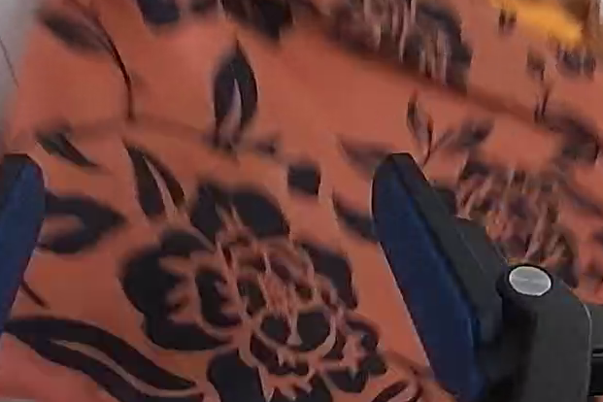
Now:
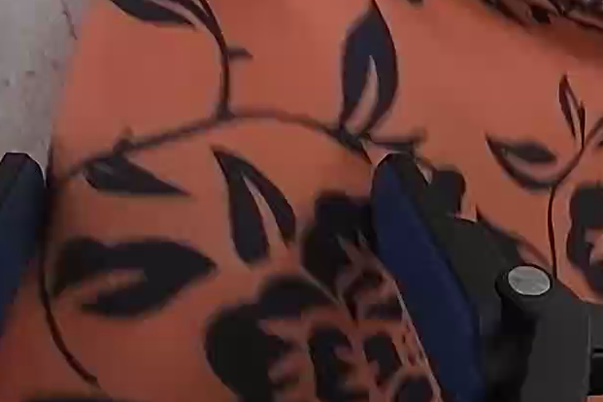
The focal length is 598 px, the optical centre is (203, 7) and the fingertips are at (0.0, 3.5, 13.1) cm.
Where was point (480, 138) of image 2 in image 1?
[332, 143]
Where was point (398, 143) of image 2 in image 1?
[260, 144]
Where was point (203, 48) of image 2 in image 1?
[111, 71]
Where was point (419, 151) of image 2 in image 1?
[278, 151]
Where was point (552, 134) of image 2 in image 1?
[401, 141]
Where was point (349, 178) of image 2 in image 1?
[222, 168]
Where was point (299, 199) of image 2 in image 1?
[185, 179]
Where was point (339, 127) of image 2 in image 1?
[213, 132]
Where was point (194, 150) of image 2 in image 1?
[110, 139]
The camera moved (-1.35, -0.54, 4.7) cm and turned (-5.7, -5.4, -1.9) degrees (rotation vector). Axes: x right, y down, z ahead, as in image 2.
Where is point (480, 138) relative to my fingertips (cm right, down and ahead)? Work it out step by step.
Same point in image 1: (332, 143)
Lens distortion: too large to triangulate
Depth by eye ≈ 13.8 cm
Right of the camera ≈ 7.0 cm
Down from the camera ≈ 3.3 cm
Offset = (right, down, depth) - fingertips = (7.0, 3.3, 13.8) - (0.0, 3.5, 13.1) = (7.0, -0.2, 0.7) cm
Would the fingertips close on that exact spot? no
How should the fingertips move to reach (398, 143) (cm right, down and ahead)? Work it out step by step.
Same point in image 1: (260, 144)
Lens distortion: too large to triangulate
Depth by eye ≈ 13.0 cm
Right of the camera ≈ 4.5 cm
Down from the camera ≈ 3.1 cm
Offset = (right, down, depth) - fingertips = (4.5, 3.1, 13.0) - (0.0, 3.5, 13.1) = (4.5, -0.4, -0.1) cm
Would the fingertips close on that exact spot? maybe
